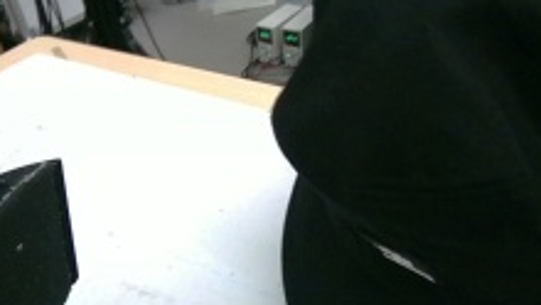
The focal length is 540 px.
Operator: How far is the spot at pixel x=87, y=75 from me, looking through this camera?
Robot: Approximately 682 mm
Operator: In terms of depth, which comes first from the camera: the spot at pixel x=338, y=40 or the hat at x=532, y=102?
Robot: The hat at x=532, y=102
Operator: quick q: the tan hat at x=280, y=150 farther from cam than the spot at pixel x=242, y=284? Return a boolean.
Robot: I can't tell, because I don't see any tan hat.
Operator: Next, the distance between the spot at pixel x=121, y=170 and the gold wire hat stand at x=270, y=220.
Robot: I can't spot any gold wire hat stand.
